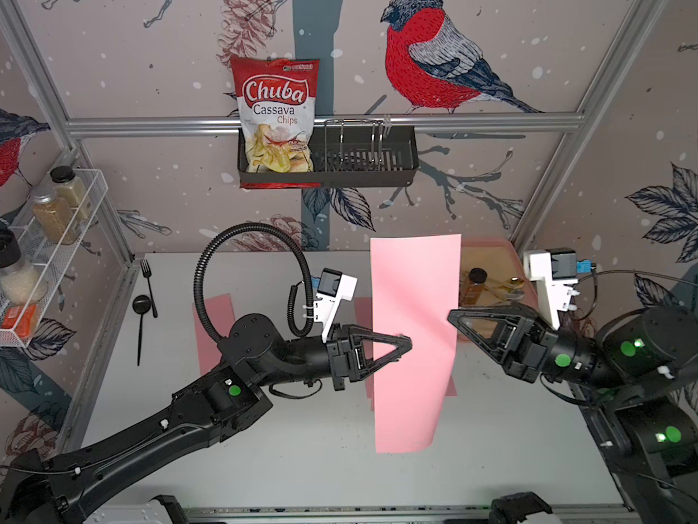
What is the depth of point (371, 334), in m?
0.518
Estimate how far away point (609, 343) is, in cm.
42.7
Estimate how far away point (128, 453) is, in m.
0.443
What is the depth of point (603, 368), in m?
0.444
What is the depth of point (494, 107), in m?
0.956
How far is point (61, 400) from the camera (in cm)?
95.5
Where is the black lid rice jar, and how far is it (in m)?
(21, 284), 0.689 m
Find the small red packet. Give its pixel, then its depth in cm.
(22, 321), 66.5 cm
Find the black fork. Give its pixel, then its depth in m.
(147, 272), 1.189 m
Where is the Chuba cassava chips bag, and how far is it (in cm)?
(276, 99), 83.1 cm
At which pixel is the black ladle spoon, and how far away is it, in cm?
(142, 305), 110.9 cm
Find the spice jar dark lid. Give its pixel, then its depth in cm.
(71, 192), 82.3 cm
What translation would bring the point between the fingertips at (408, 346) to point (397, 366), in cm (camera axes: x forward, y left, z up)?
0.4, 1.3, -2.6
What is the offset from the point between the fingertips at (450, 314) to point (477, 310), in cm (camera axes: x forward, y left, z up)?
-1.4, -2.8, 0.6
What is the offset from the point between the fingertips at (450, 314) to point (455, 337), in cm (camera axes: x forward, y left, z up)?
1.0, -1.1, -2.9
